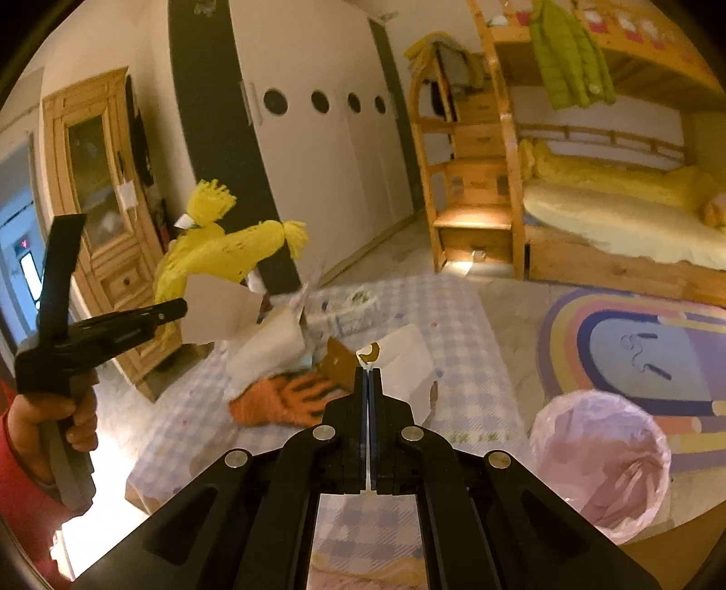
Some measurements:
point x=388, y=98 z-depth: 194 cm
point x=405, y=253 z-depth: 184 cm
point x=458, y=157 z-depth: 168 cm
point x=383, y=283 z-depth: 53 cm
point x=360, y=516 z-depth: 18 cm
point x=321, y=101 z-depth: 137 cm
